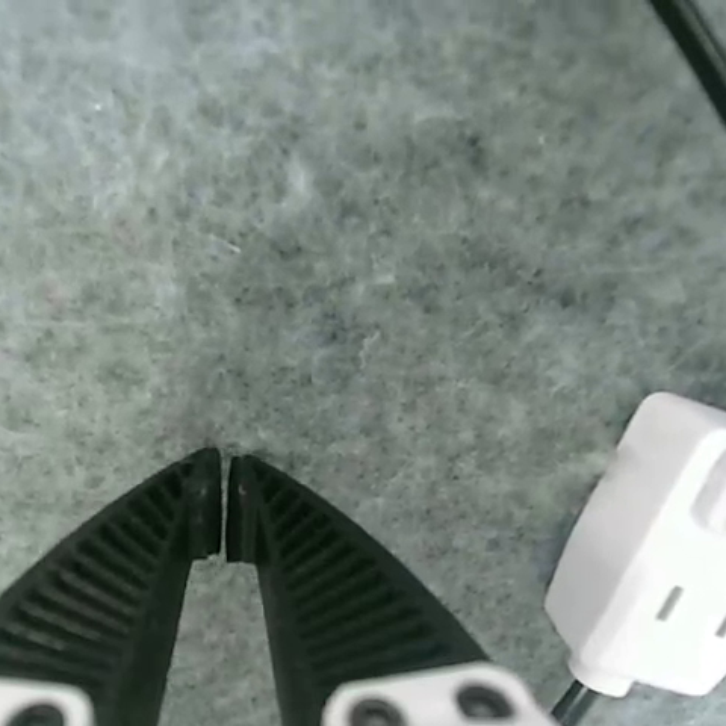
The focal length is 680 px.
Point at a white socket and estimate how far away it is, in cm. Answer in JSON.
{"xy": [664, 552], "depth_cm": 11.4}
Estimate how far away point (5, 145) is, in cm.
10.9
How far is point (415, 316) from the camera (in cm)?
12.0
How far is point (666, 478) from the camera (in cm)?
11.4
